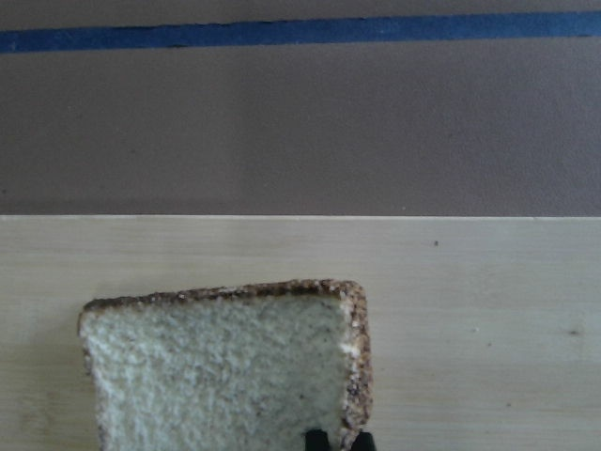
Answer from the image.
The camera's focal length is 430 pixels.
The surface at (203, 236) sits 177 millimetres from the camera.
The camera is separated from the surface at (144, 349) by 144 millimetres.
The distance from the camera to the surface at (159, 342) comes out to 144 millimetres.
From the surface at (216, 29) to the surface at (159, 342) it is 132 millimetres.
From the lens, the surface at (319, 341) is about 134 millimetres away.
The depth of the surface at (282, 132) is 187 millimetres.
